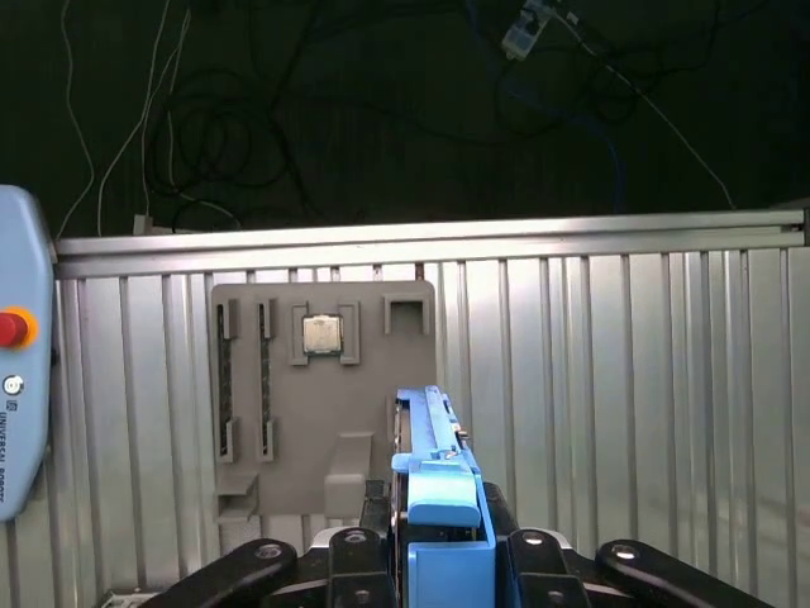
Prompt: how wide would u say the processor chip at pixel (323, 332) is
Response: about 3.6 cm

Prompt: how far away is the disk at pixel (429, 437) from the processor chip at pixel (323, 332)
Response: about 28.8 cm

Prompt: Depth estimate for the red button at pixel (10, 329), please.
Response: about 41.4 cm

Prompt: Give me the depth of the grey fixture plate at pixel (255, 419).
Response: about 46.3 cm

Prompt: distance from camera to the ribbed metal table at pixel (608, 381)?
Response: about 48.7 cm

